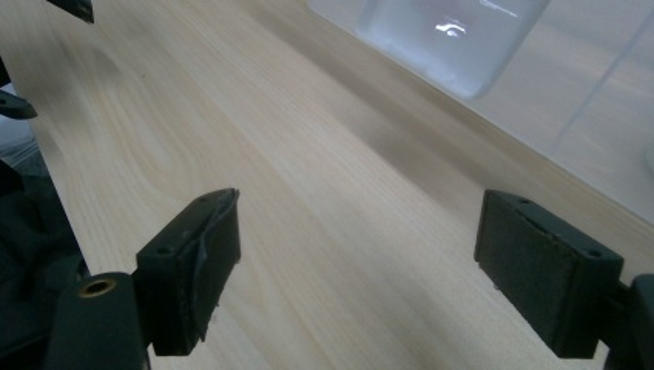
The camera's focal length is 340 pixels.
<question>What's nearer the camera in this picture, point column 179, row 30 or point column 491, row 104?</question>
<answer>Point column 491, row 104.</answer>
<question>Between point column 59, row 227 and point column 398, row 34, which is at greater depth?</question>
<answer>Point column 59, row 227.</answer>
<question>Give the depth of point column 398, row 346 relative to the camera.</question>
<answer>140 mm.</answer>
<question>What's the range from the camera to point column 588, row 227?</question>
<answer>151 mm.</answer>
<question>Camera-to-point column 448, row 53 range?</question>
<answer>134 mm.</answer>
<question>distance from point column 491, row 104 to point column 398, row 34?</question>
<answer>79 mm.</answer>
